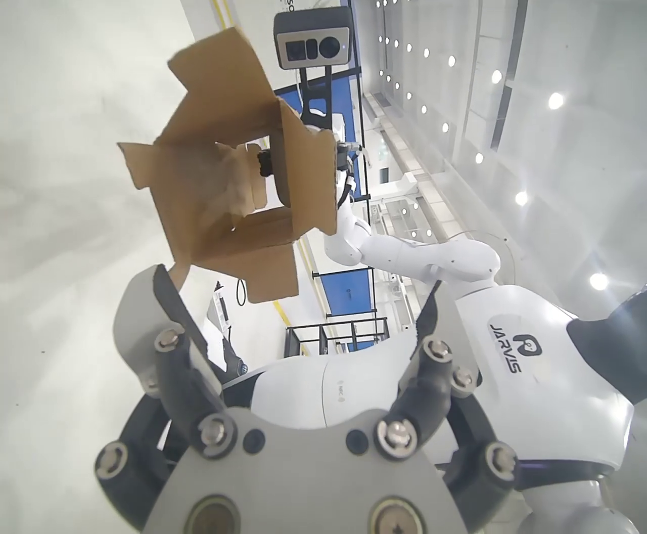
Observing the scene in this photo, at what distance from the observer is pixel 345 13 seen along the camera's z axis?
186 mm

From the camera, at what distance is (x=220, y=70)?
0.335 ft

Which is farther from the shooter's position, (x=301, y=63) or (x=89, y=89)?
(x=89, y=89)

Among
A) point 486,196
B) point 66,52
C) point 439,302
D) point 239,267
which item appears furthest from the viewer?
point 486,196

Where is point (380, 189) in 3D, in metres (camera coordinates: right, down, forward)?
(1.781, -2.024, 5.954)

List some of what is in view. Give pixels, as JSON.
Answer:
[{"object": "hollow carton", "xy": [223, 202]}]

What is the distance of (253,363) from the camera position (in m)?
1.87

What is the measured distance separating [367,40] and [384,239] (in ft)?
23.81

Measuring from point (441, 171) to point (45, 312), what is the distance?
6673 mm

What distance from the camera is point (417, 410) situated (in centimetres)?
5.9

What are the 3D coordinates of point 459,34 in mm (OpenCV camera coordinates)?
(2671, -4210, 3917)

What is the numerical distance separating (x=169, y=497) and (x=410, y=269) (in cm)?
58.4

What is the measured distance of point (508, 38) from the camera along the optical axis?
3166 mm

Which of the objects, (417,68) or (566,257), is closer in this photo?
(566,257)

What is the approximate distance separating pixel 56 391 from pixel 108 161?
23.7 cm

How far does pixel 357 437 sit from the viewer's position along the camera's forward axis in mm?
57

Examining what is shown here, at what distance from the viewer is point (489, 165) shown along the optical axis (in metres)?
4.27

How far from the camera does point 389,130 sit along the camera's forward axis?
19.835ft
